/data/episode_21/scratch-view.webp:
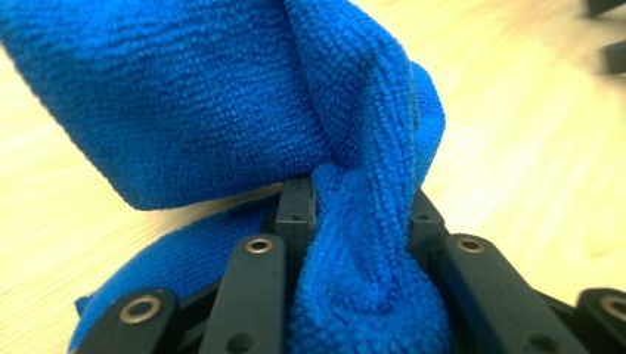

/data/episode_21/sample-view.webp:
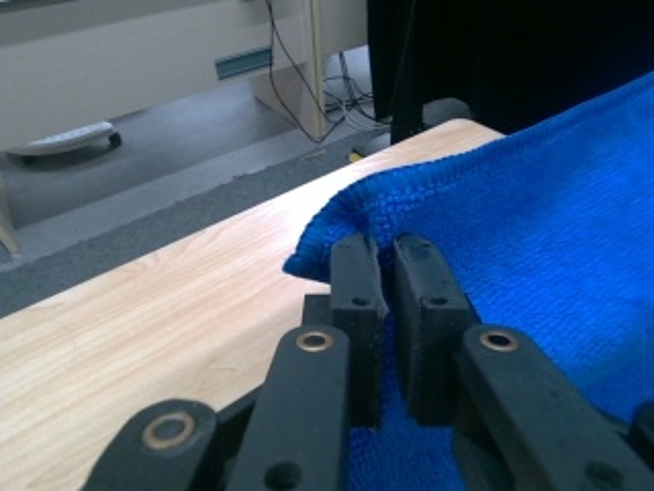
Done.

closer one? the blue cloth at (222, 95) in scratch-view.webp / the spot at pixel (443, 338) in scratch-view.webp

the spot at pixel (443, 338) in scratch-view.webp

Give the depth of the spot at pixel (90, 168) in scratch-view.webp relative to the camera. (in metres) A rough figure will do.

about 0.18 m

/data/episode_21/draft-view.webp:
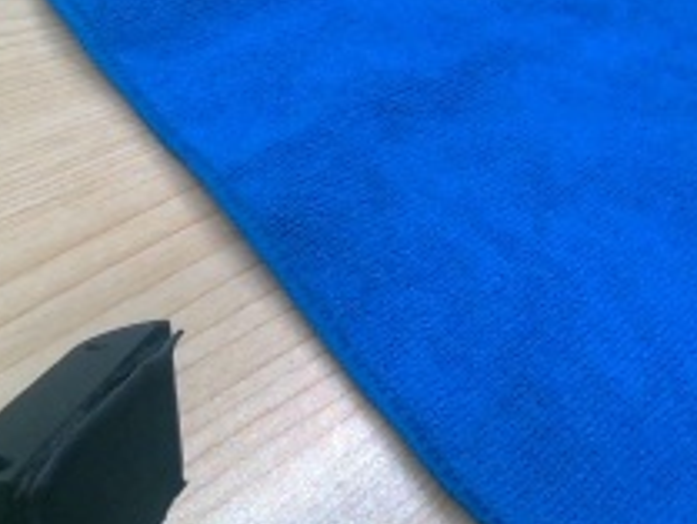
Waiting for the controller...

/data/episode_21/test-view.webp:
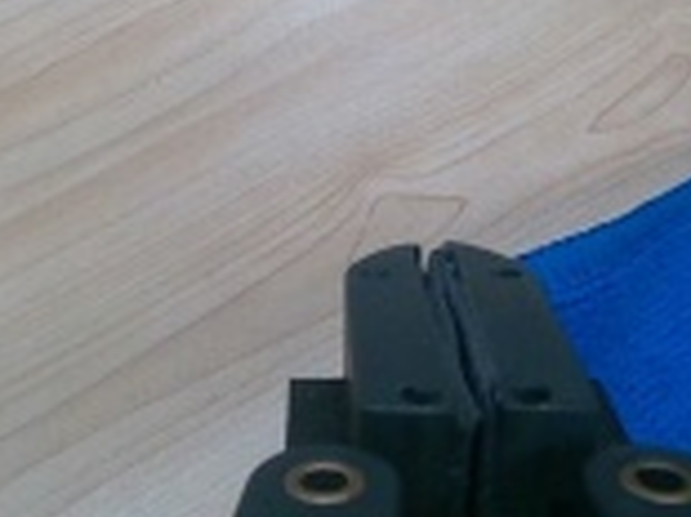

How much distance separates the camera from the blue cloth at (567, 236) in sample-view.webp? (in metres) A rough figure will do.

about 0.15 m

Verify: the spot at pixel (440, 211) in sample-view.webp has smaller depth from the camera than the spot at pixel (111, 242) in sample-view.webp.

yes

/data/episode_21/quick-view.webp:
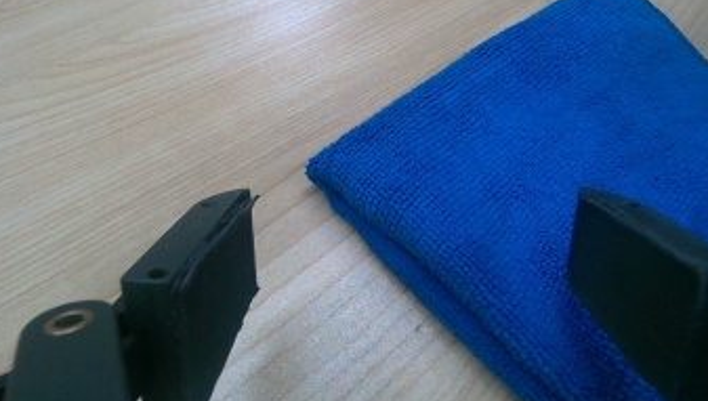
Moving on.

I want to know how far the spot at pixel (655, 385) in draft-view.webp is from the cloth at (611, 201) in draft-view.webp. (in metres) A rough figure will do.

about 0.06 m

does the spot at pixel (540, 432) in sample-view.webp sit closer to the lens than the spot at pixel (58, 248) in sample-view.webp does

yes

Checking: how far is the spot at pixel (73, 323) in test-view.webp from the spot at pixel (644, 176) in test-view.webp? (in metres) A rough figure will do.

about 0.13 m

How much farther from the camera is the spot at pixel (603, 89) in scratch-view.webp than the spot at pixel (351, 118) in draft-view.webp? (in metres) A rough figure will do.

0.03 m

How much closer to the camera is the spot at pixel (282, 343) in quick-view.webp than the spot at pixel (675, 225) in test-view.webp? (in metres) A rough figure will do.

0.08 m

